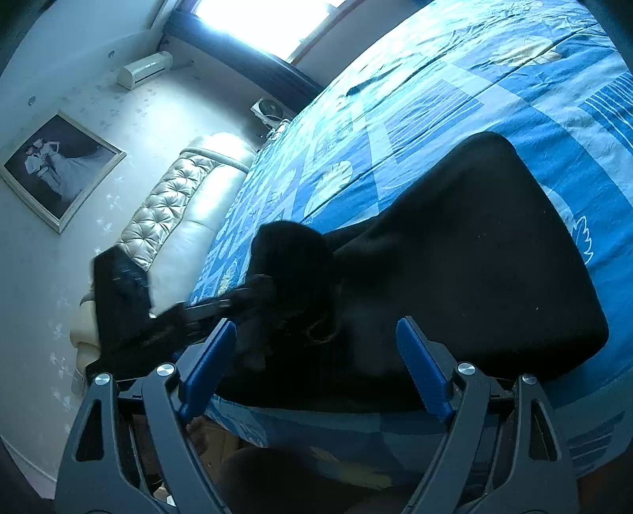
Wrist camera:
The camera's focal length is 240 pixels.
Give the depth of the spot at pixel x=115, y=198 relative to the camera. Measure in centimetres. Roughly 127.2 centimetres from the viewpoint.
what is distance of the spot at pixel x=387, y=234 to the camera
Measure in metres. It's about 0.189 metres away.
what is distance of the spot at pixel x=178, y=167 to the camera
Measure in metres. About 1.502 metres from the camera.
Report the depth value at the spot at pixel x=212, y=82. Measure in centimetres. Roughly 247.1 centimetres.
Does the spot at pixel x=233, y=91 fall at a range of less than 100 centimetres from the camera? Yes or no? No.
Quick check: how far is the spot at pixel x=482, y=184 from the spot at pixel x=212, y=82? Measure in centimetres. 363.4 centimetres or so.
